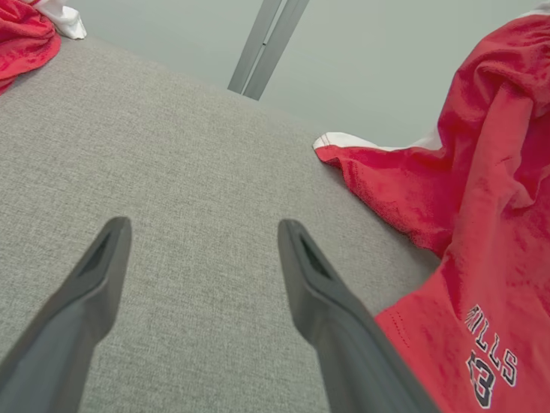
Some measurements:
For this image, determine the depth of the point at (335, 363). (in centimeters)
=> Approximately 7.4 centimeters
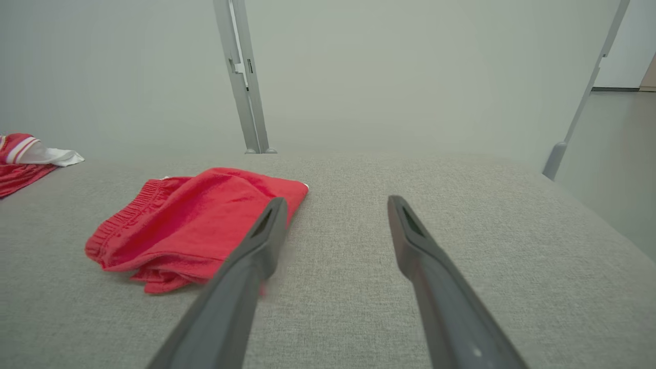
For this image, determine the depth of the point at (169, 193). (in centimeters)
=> Approximately 27.8 centimeters
